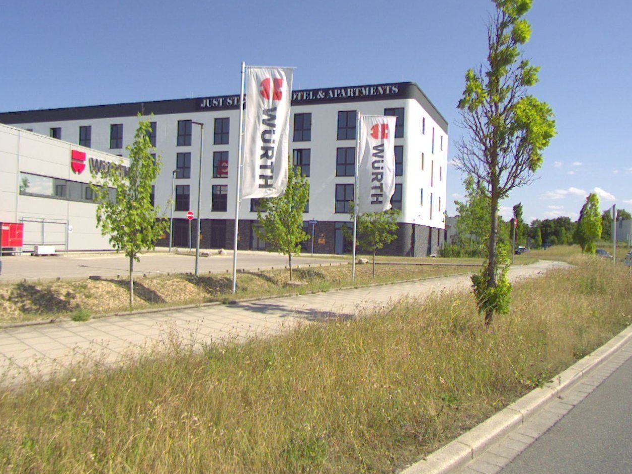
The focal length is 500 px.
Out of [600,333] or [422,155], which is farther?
[422,155]

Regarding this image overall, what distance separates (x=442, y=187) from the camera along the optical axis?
55.5 meters

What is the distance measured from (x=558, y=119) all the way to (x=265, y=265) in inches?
792

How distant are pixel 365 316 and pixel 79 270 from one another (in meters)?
15.4

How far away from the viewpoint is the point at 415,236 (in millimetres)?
45303

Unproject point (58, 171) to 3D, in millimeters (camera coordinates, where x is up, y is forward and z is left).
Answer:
(3793, 28382, 15456)

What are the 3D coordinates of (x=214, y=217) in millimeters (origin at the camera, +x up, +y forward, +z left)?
(1856, 47954, 9996)

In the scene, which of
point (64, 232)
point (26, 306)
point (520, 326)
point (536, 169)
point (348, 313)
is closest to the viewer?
point (520, 326)

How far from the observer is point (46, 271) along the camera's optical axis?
1789cm

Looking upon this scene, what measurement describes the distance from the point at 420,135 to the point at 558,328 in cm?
4040

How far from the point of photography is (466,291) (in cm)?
969

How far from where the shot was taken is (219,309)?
8.67m

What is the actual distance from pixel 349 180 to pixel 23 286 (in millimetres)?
33444

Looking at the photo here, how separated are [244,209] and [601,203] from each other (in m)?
31.2

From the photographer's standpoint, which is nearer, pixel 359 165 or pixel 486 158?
pixel 486 158

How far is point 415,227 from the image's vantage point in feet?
149

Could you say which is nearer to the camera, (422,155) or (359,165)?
(359,165)

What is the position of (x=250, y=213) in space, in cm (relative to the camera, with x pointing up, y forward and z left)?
(220, 4709, 629)

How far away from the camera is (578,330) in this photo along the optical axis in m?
7.32

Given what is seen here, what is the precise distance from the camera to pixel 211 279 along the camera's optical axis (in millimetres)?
19446

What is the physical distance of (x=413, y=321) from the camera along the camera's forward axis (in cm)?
808

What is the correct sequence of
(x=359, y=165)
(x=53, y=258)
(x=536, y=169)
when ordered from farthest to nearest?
(x=53, y=258)
(x=359, y=165)
(x=536, y=169)

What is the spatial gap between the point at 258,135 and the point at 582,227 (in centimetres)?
5090
